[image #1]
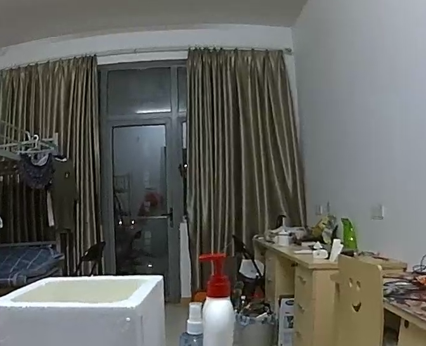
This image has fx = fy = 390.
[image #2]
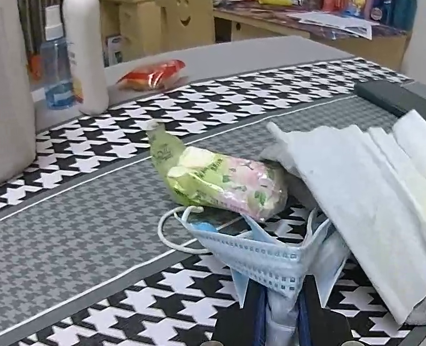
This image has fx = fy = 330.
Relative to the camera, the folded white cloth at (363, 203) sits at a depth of 0.15 metres.
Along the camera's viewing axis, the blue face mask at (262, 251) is 0.10 metres out.
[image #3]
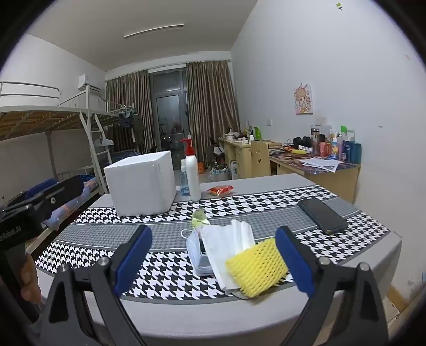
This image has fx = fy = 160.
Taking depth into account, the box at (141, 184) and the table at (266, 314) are 0.41 metres apart.
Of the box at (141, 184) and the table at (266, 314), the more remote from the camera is the box.
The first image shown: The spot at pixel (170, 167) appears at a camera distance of 4.16 metres.
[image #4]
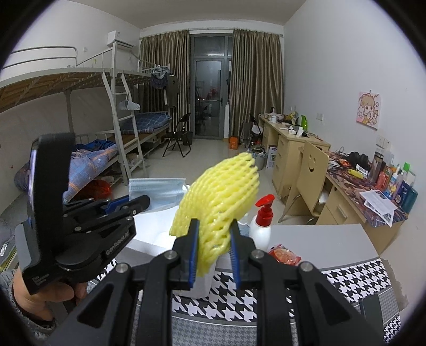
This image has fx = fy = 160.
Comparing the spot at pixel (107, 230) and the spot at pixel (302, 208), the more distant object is the spot at pixel (302, 208).
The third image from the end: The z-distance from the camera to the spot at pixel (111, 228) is 0.21 metres.
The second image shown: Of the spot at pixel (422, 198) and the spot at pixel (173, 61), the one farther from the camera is the spot at pixel (173, 61).
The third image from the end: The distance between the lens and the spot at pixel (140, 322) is 0.16 metres.
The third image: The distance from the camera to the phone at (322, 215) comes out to 0.33 metres.
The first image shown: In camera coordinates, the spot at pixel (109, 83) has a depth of 4.25 metres.
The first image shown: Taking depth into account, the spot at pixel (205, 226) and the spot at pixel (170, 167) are 0.76 metres apart.
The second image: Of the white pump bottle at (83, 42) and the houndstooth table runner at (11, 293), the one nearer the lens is the houndstooth table runner.
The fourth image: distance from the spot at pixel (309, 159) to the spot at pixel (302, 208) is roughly 0.63 metres
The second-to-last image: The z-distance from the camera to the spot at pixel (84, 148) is 2.54 metres.
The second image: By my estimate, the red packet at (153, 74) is 0.39 metres from the camera.
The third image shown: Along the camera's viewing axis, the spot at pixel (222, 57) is 3.32 metres out.
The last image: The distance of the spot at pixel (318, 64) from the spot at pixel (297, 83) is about 0.84 metres.
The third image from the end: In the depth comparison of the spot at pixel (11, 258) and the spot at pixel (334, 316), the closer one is the spot at pixel (334, 316).
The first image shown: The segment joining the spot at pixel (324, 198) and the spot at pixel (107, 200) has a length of 2.22 metres.
